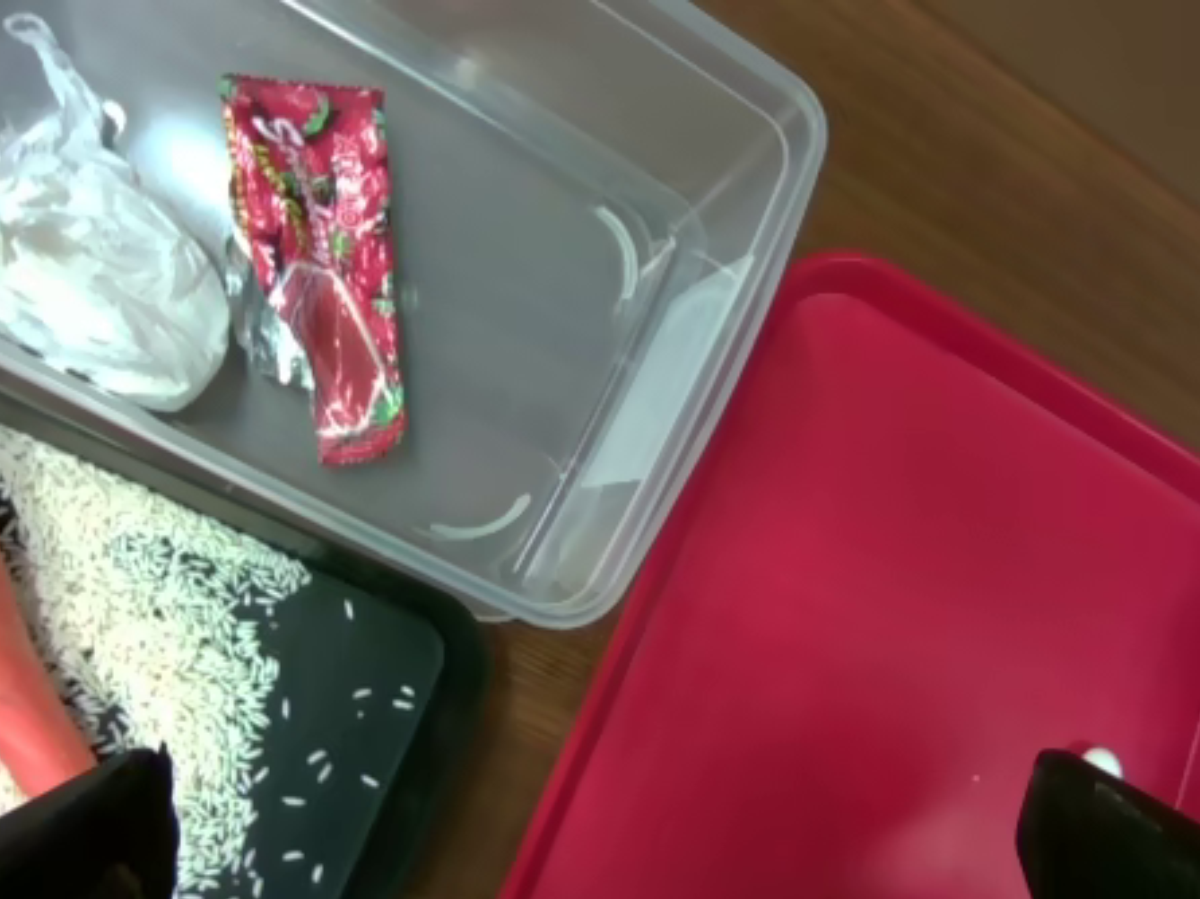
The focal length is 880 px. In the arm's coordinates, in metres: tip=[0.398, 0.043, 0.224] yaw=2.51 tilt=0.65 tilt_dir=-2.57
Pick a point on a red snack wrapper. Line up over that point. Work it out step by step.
Red snack wrapper: at (324, 257)
Going straight down, the gripper lands at: (431, 664)
Offset right in the picture ≈ -0.045 m
Offset up in the picture ≈ 0.142 m
Picture right, in the arm's axes = (cos(yaw), sin(yaw)) = (cos(2.51), sin(2.51)) = (-0.807, 0.590)
Picture up, in the arm's axes = (-sin(yaw), cos(yaw)) = (-0.590, -0.807)
Move = offset right × picture right + offset up × picture up = -0.045 × (-0.807, 0.590) + 0.142 × (-0.590, -0.807) = (-0.047, -0.141) m
Target = tip + move = (0.398, 0.043) + (-0.047, -0.141) = (0.351, -0.098) m
Distance to move = √((-0.047)² + (-0.141)²) = 0.149 m
Already lined up (within 0.02 m)? 0.149 ≥ 0.02, so no
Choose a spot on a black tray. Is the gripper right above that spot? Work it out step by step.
Black tray: at (348, 685)
Going straight down, the gripper lands at: (431, 664)
Offset right in the picture ≈ -0.028 m
Offset up in the picture ≈ -0.007 m
Picture right, in the arm's axes = (cos(yaw), sin(yaw)) = (cos(2.51), sin(2.51)) = (-0.807, 0.590)
Picture up, in the arm's axes = (-sin(yaw), cos(yaw)) = (-0.590, -0.807)
Move = offset right × picture right + offset up × picture up = -0.028 × (-0.807, 0.590) + (-0.007) × (-0.590, -0.807) = (0.027, -0.011) m
Target = tip + move = (0.398, 0.043) + (0.027, -0.011) = (0.425, 0.032) m
Distance to move = √(0.027² + (-0.011)²) = 0.029 m
Lined up (within 0.02 m)? 0.029 ≥ 0.02, so no
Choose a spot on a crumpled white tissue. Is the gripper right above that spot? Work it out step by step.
Crumpled white tissue: at (82, 257)
Going straight down, the gripper lands at: (431, 664)
Offset right in the picture ≈ -0.112 m
Offset up in the picture ≈ 0.123 m
Picture right, in the arm's axes = (cos(yaw), sin(yaw)) = (cos(2.51), sin(2.51)) = (-0.807, 0.590)
Picture up, in the arm's axes = (-sin(yaw), cos(yaw)) = (-0.590, -0.807)
Move = offset right × picture right + offset up × picture up = -0.112 × (-0.807, 0.590) + 0.123 × (-0.590, -0.807) = (0.018, -0.165) m
Target = tip + move = (0.398, 0.043) + (0.018, -0.165) = (0.416, -0.122) m
Distance to move = √(0.018² + (-0.165)²) = 0.166 m
Lined up (within 0.02 m)? 0.166 ≥ 0.02, so no
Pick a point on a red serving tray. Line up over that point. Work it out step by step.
Red serving tray: at (900, 593)
Going straight down, the gripper lands at: (431, 664)
Offset right in the picture ≈ 0.196 m
Offset up in the picture ≈ 0.029 m
Picture right, in the arm's axes = (cos(yaw), sin(yaw)) = (cos(2.51), sin(2.51)) = (-0.807, 0.590)
Picture up, in the arm's axes = (-sin(yaw), cos(yaw)) = (-0.590, -0.807)
Move = offset right × picture right + offset up × picture up = 0.196 × (-0.807, 0.590) + 0.029 × (-0.590, -0.807) = (-0.175, 0.092) m
Target = tip + move = (0.398, 0.043) + (-0.175, 0.092) = (0.223, 0.135) m
Distance to move = √((-0.175)² + 0.092²) = 0.198 m
Already lined up (within 0.02 m)? 0.198 ≥ 0.02, so no
